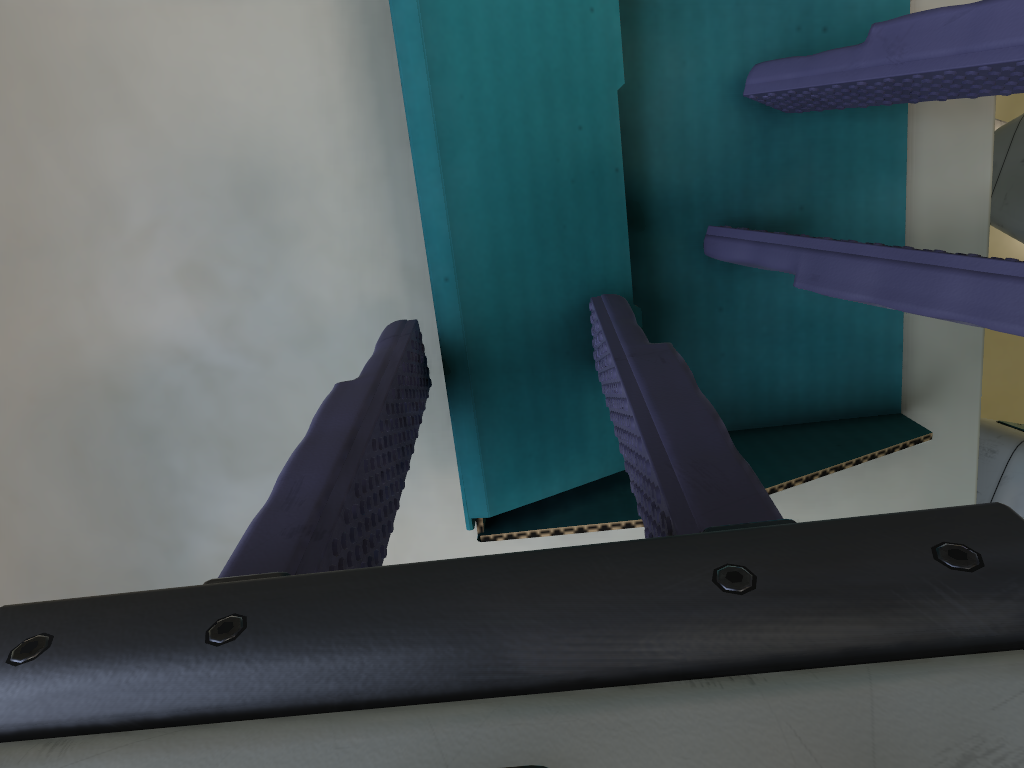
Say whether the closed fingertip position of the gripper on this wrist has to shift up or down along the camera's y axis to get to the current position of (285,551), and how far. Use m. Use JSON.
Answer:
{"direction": "down", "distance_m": 0.041}

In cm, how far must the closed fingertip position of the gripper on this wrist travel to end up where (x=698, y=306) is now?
8.8

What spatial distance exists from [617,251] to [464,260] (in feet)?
0.176

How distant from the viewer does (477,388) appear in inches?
7.69

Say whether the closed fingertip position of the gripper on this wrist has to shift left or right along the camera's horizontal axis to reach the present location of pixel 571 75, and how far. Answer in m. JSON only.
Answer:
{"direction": "right", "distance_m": 0.019}

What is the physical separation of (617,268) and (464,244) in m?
0.054

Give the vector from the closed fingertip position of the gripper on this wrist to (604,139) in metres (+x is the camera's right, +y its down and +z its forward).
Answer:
(0.030, -0.063, -0.008)

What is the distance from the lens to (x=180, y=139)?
244 mm

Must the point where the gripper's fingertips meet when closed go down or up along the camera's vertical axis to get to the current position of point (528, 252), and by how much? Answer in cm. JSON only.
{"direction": "up", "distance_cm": 2.7}

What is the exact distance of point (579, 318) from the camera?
0.676ft

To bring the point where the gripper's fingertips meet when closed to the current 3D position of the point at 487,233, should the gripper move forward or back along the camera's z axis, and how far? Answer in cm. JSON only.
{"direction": "back", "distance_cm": 1.9}

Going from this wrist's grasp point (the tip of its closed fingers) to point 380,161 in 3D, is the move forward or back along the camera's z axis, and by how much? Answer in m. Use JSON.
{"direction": "forward", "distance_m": 0.036}

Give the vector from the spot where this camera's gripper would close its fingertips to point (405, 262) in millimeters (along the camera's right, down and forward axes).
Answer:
(-41, -35, 44)

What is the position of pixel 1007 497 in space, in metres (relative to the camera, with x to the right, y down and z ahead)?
(0.360, 0.082, 0.459)

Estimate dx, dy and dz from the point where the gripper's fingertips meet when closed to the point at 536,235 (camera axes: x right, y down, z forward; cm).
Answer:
(0.9, -3.2, -1.3)

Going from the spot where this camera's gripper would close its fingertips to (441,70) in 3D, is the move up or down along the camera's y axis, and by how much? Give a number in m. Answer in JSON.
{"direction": "up", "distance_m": 0.073}

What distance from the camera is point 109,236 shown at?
0.253 m

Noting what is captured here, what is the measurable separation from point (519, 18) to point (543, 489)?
0.472 ft

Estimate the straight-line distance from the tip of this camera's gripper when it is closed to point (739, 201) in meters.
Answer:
0.109

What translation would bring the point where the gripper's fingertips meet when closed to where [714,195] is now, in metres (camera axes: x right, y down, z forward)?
(0.078, -0.058, 0.032)
